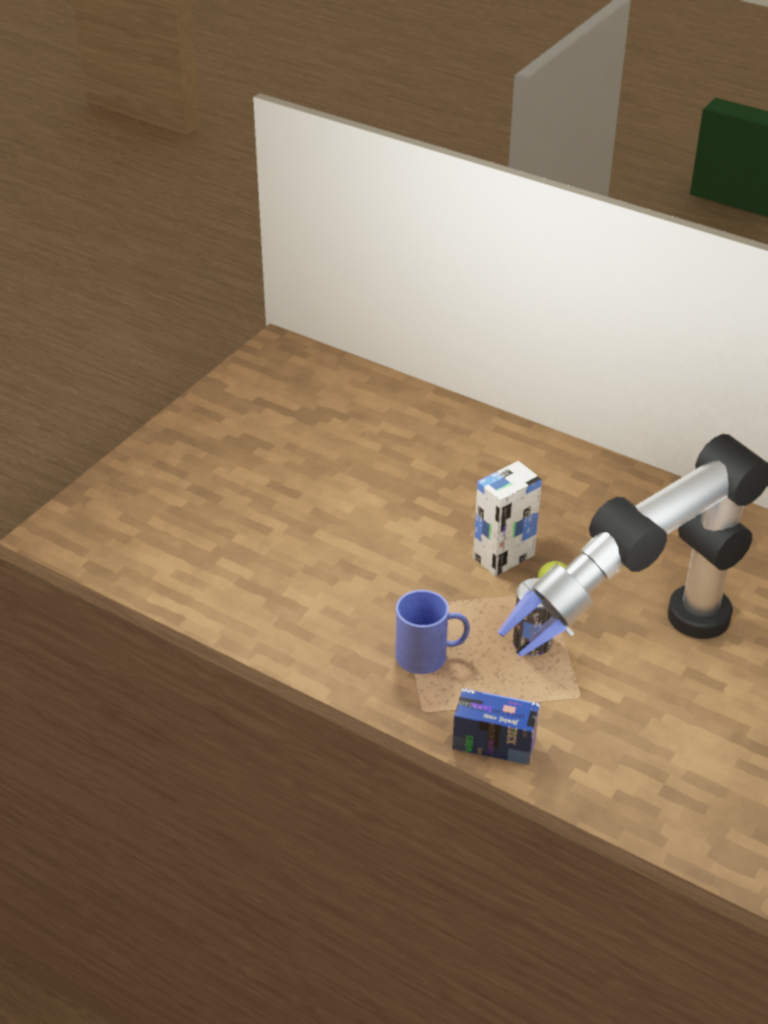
- Between pixel <270, 488> and the box located at <495, 726>, which is nearer the lens?
- the box located at <495, 726>
- The mug located at <424, 631> to the box located at <495, 726>, how far? Use centimeters.
- ~21cm
- Depth reading at pixel <525, 625>? Use centimeters.
- ~244cm
- For this image, is the camera closer to pixel <684, 465> or not, when compared with the mug located at <424, 631>? (Y/N)
- N
- Pixel <212, 725> vs pixel <723, 500>: is the first one nearer the camera? (Y/N)
- Y
